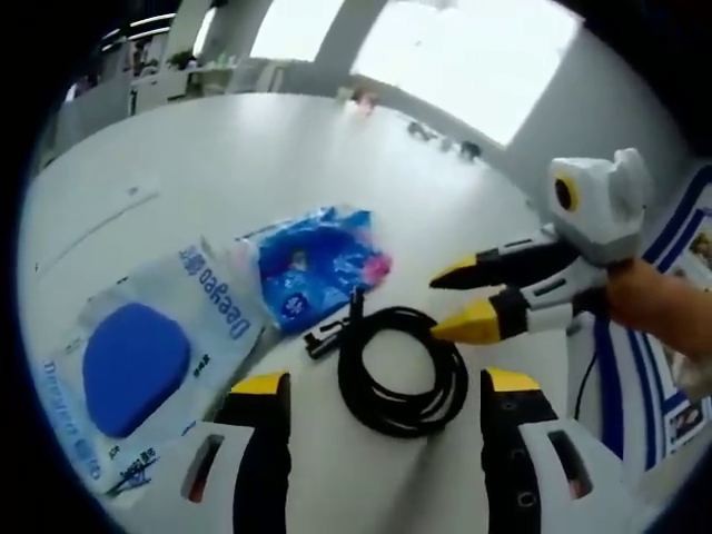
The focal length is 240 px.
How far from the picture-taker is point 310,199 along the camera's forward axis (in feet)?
0.911

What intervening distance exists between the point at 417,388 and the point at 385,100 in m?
2.423

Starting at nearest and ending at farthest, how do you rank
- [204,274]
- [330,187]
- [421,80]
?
[204,274], [330,187], [421,80]

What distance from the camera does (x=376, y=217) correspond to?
306 mm

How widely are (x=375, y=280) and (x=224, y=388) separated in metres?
0.157

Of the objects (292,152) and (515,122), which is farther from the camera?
(515,122)

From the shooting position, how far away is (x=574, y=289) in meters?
0.118

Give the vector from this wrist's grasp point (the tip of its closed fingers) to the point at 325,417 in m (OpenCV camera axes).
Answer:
(-0.032, 0.044, 0.008)

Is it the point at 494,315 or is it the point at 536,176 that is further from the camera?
the point at 536,176

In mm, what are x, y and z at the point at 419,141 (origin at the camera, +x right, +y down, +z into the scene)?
(160, -514, 804)

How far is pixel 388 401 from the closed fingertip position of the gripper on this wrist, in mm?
43

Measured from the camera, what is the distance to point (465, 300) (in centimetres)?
26.8

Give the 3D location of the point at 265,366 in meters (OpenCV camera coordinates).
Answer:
(-0.077, 0.062, 0.138)

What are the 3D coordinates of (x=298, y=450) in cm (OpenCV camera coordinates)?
(-5.0, 10.9, 11.1)

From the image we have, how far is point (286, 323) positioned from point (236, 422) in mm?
93

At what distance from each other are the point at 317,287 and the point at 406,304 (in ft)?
0.293

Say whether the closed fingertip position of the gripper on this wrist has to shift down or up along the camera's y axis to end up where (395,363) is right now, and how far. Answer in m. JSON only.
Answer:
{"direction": "down", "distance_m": 0.021}

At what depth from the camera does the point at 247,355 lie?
0.124 m

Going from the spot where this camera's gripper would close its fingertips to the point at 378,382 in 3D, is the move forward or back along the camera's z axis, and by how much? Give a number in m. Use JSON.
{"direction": "forward", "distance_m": 0.040}

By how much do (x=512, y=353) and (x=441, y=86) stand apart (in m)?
2.211

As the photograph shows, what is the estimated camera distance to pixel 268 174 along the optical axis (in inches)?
11.05

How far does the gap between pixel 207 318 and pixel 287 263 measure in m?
0.076

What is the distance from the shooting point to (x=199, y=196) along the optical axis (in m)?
0.205

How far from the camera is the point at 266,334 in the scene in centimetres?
15.3

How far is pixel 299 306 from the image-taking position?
16.5cm

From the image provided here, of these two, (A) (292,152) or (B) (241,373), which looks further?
(A) (292,152)

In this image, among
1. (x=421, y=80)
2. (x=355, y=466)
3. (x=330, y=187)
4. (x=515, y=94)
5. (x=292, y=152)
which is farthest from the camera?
(x=421, y=80)
